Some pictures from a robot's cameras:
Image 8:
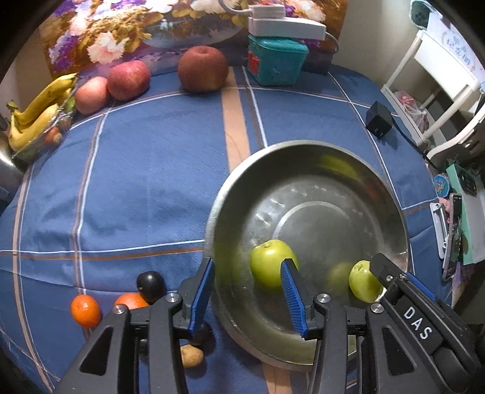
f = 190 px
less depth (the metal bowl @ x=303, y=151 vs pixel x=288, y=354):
Pixel x=288, y=354
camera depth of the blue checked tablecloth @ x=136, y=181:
182 millimetres
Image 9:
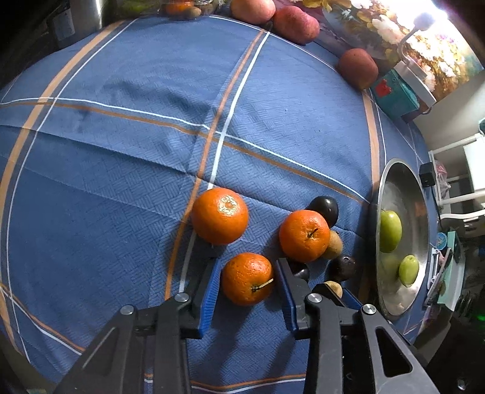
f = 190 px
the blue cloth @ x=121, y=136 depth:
114 millimetres
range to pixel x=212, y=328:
121 millimetres
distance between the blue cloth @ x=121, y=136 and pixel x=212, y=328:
166 millimetres
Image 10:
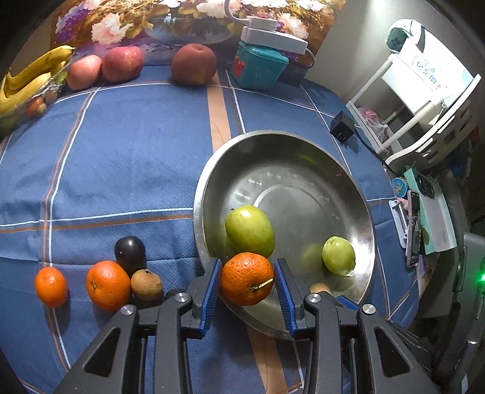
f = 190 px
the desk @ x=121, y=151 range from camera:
165 millimetres
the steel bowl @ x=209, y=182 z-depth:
157 millimetres
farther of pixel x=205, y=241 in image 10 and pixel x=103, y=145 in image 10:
Pixel x=103, y=145 in image 10
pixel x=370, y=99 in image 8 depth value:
294 millimetres
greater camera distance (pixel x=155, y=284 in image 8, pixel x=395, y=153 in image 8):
Pixel x=395, y=153 in image 8
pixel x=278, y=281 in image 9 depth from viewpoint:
102 millimetres
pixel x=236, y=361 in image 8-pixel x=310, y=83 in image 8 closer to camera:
Pixel x=236, y=361 in image 8
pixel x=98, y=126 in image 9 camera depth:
107 millimetres
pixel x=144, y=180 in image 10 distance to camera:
165 millimetres
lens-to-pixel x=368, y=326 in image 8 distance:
54 millimetres
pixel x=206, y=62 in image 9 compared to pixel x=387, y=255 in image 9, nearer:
Pixel x=206, y=62 in image 9
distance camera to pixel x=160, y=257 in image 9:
117 millimetres
